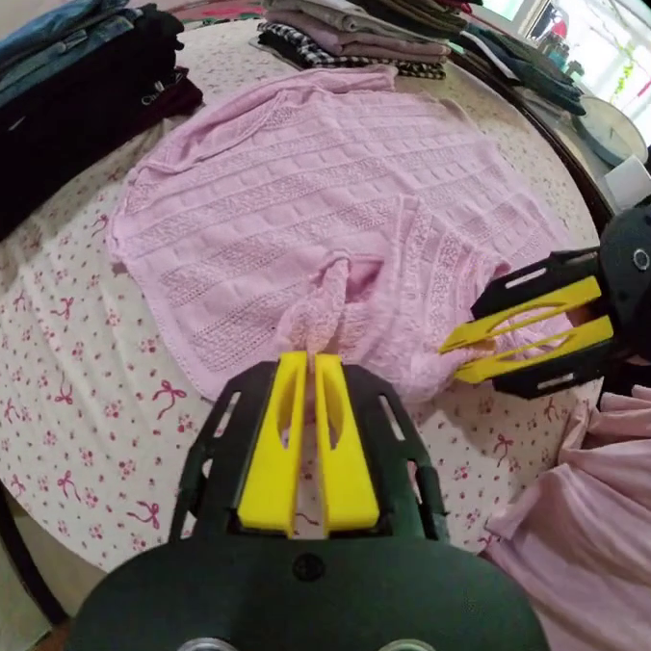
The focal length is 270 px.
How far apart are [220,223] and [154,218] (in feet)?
0.292

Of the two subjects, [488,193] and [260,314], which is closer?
[260,314]

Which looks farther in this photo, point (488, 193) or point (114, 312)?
point (488, 193)

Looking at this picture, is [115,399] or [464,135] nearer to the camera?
[115,399]

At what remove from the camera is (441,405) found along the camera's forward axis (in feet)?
0.863

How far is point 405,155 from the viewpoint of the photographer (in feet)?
1.190

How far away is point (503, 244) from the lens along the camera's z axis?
341 mm

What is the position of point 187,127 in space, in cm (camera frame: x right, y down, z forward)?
(-18.9, -28.8, 30.2)

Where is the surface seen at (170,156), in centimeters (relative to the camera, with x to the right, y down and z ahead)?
(-20.7, -24.1, 30.2)

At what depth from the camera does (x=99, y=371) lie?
21.9 cm

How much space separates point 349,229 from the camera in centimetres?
29.9

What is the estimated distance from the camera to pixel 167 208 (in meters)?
0.286

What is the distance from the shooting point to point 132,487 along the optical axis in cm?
19.1

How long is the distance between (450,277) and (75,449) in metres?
0.464

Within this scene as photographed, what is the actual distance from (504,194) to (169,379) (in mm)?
554

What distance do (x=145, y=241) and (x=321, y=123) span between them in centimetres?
30.1

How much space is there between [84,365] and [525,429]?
20.52 inches

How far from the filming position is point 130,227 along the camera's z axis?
27.2cm

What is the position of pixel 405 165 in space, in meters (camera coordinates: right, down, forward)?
(0.118, -0.235, 0.355)

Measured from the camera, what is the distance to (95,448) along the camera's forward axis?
19.5 cm

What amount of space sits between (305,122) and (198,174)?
18.1 centimetres
